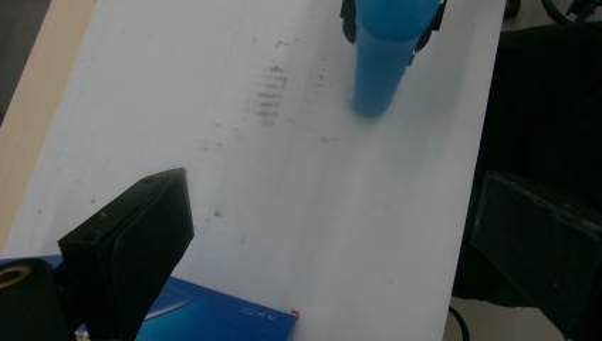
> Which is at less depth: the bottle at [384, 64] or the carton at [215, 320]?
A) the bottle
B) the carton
A) the bottle
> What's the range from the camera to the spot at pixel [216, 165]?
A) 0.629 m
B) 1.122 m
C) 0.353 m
C) 0.353 m
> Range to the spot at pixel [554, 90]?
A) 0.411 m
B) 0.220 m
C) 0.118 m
A) 0.411 m
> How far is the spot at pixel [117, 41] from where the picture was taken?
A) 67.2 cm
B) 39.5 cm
B) 39.5 cm
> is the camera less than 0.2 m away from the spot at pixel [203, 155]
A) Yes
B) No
B) No
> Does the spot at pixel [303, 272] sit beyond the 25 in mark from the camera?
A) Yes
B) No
B) No
